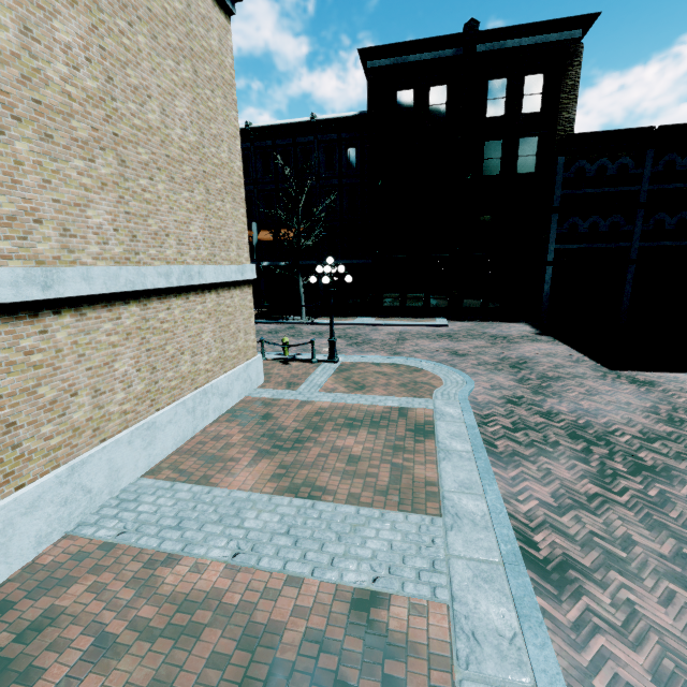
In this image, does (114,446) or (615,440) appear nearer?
(114,446)

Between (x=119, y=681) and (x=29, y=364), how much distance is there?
3554mm

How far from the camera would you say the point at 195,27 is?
23.4 ft

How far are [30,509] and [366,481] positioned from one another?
176 inches

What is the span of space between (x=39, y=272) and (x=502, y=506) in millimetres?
6911

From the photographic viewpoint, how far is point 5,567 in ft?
13.1

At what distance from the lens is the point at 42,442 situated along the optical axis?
445cm

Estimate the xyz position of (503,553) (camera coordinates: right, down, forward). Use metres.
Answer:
(1.94, 2.54, 4.16)

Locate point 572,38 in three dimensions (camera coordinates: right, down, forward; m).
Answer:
(11.50, -15.32, 17.23)

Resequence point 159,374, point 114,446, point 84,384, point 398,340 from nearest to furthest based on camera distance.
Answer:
point 84,384
point 114,446
point 159,374
point 398,340

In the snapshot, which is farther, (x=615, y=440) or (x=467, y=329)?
(x=467, y=329)

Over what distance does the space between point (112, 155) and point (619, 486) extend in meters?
9.61

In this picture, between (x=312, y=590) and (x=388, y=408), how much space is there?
503cm

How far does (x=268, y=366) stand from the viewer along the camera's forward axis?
12.2 meters

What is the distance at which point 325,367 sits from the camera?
38.8ft

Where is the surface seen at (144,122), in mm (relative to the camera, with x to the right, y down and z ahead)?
(-3424, -3793, 5906)

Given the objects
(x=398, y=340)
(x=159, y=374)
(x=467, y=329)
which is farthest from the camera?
(x=467, y=329)

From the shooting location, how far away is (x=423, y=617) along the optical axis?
3.46m

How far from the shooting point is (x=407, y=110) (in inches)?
779

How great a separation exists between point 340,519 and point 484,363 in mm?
9364

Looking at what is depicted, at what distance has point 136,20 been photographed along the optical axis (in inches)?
224

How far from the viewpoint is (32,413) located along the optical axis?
4324mm

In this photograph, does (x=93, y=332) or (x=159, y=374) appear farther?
(x=159, y=374)
